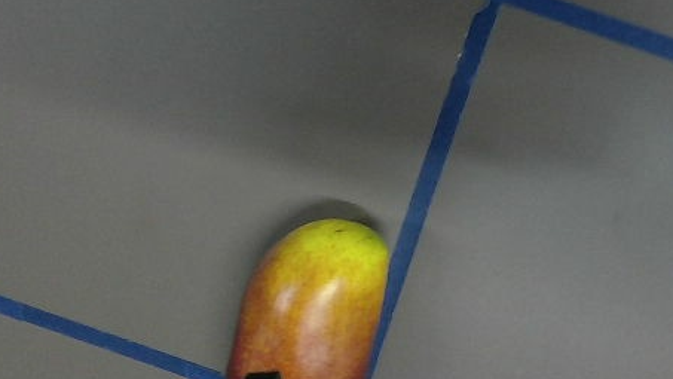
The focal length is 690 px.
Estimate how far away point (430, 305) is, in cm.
31.1
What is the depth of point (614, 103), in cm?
28.6
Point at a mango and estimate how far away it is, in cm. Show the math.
Position in the image: (309, 311)
Edges: (238, 322), (370, 351)
Apparent size = sqrt((370 - 238)^2 + (351 - 322)^2) = 135 px
Real size: about 5.9 cm
Depth = focal length * real size / apparent size = 690 * 5.9 / 135 = 30.2 cm
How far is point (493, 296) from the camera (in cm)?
30.9
